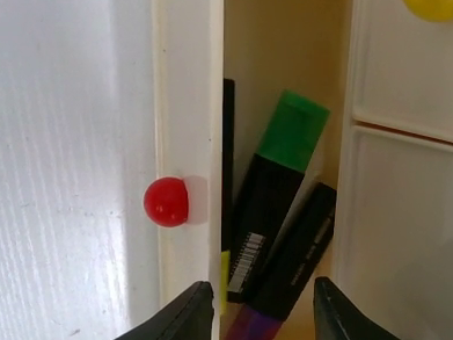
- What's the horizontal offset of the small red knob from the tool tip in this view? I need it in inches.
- left: 1.4 inches
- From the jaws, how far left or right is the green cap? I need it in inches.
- right: 0.6 inches
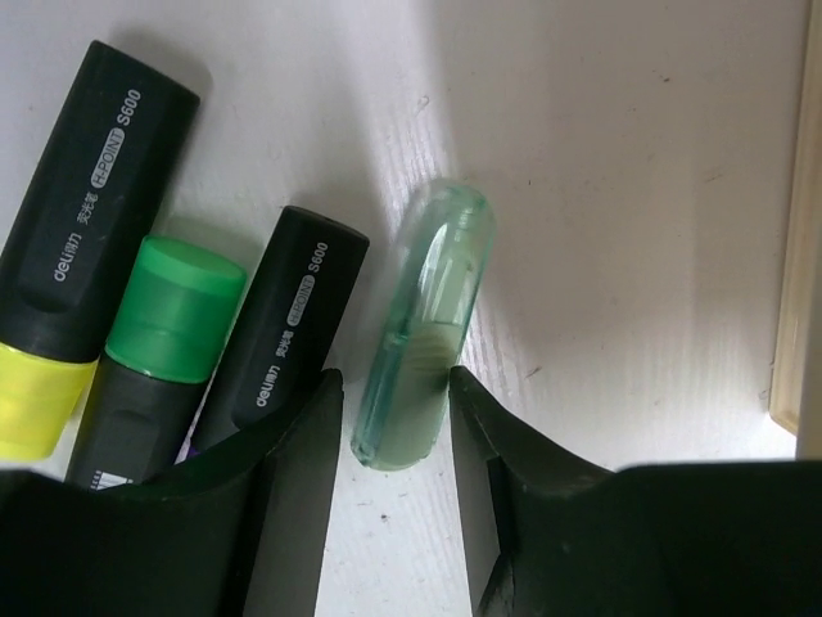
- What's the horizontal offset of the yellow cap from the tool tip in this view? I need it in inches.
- left: 3.4 inches
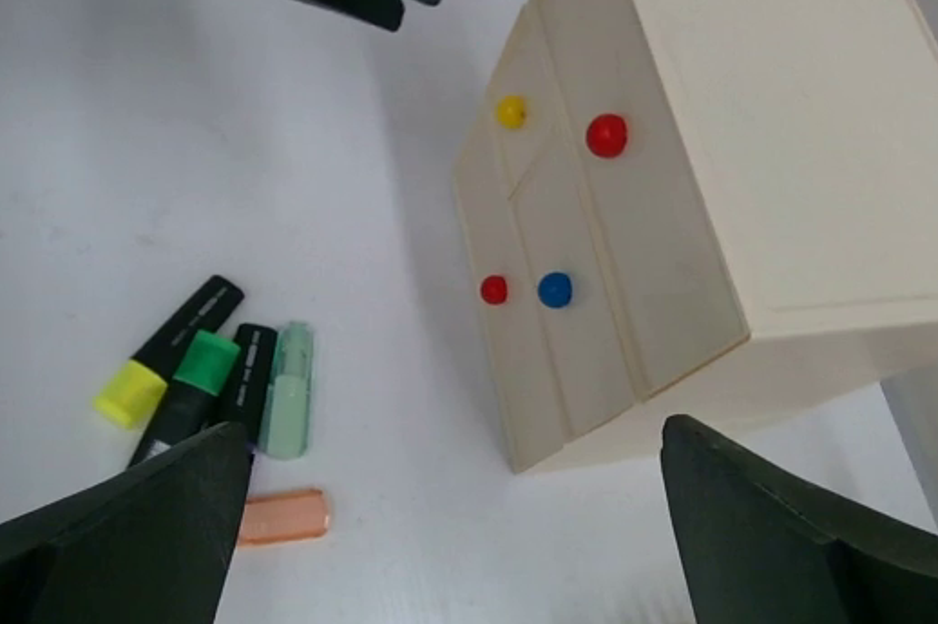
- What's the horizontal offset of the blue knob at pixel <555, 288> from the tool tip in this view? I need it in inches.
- right: 1.7 inches
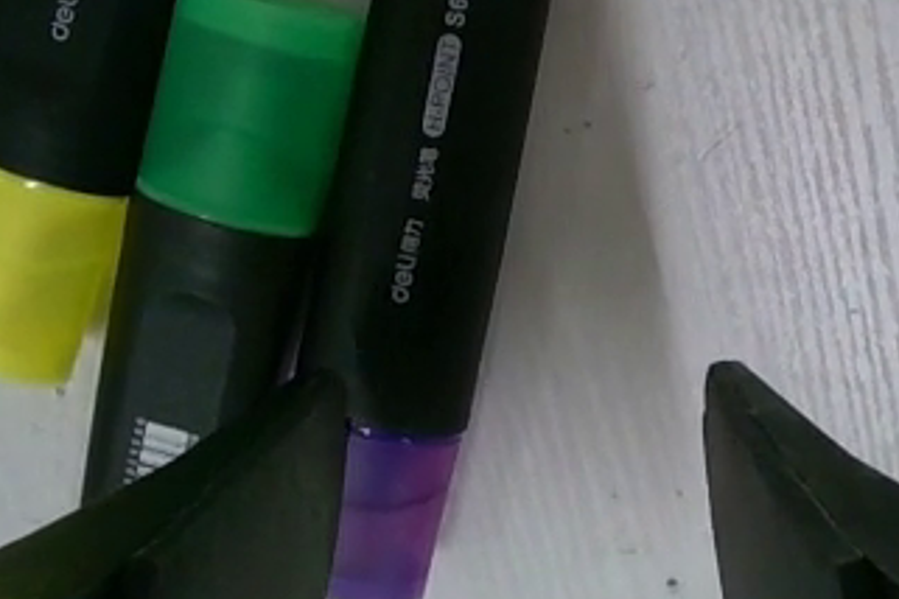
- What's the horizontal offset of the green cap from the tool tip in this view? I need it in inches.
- left: 1.4 inches
